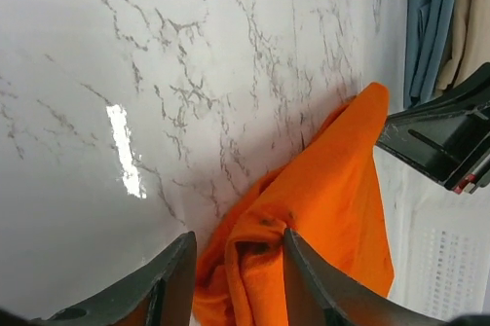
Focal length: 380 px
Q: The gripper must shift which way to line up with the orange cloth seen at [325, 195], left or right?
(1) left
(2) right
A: (2) right
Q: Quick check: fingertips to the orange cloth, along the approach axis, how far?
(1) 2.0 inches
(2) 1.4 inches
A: (2) 1.4 inches
